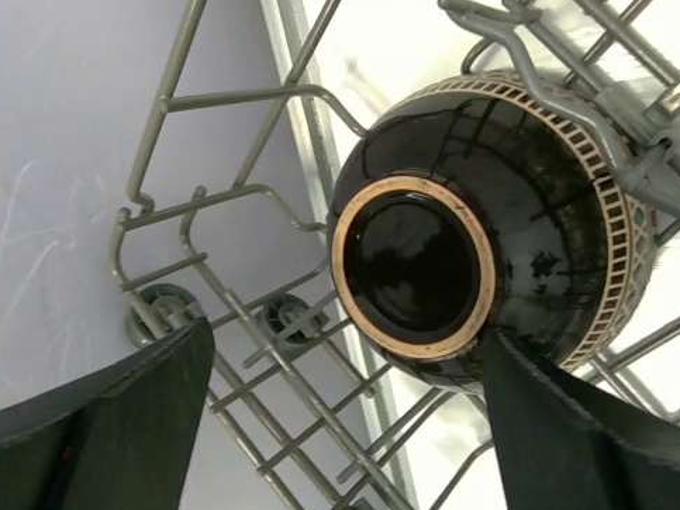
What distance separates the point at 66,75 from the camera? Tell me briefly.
About 22.3 centimeters from the camera.
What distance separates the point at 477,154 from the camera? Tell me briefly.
14.6 centimeters or so.
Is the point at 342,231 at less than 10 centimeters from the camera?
no
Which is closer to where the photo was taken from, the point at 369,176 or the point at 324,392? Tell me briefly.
The point at 369,176 is nearer.
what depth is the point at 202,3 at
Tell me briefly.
15.1 centimeters.
